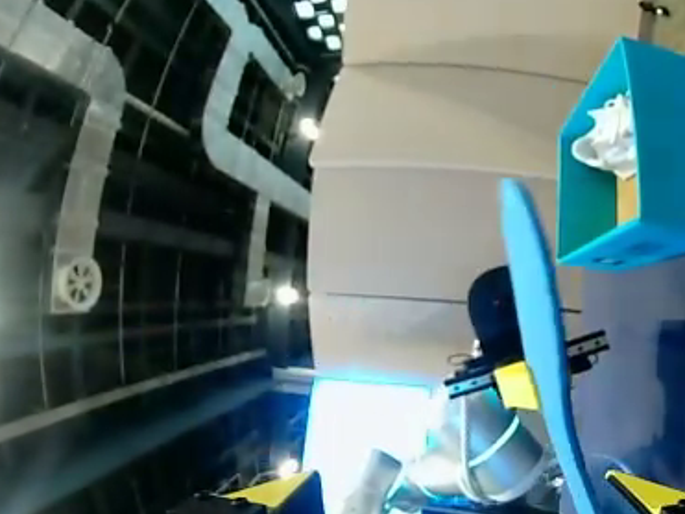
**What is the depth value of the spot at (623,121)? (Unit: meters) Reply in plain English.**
0.48 m from the camera.

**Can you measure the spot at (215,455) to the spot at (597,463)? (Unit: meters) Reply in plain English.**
Roughly 5.68 m in a straight line.

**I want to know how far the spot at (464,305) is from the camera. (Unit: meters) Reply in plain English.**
1.92 m.

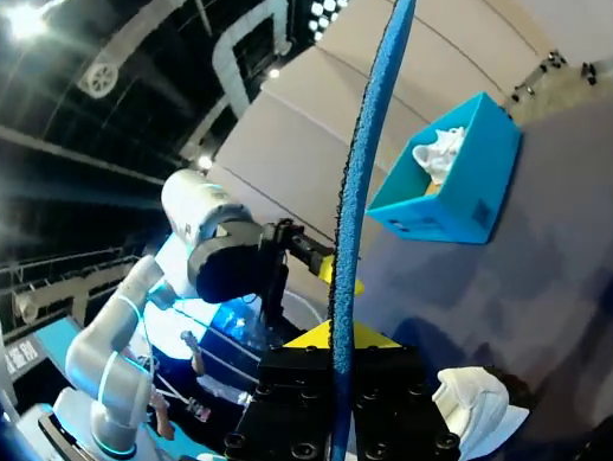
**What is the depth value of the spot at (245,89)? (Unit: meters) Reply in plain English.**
5.24 m from the camera.

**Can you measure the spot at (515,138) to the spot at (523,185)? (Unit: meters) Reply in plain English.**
Roughly 0.14 m in a straight line.

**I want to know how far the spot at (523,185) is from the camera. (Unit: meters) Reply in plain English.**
0.32 m.

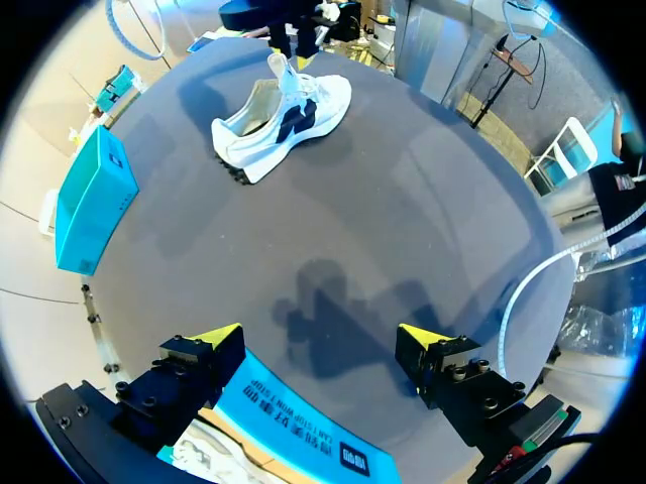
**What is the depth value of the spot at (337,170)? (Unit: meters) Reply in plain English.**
0.34 m from the camera.

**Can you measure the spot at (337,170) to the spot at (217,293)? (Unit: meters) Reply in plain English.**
Roughly 0.28 m in a straight line.

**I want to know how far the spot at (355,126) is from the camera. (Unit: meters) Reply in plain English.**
0.36 m.

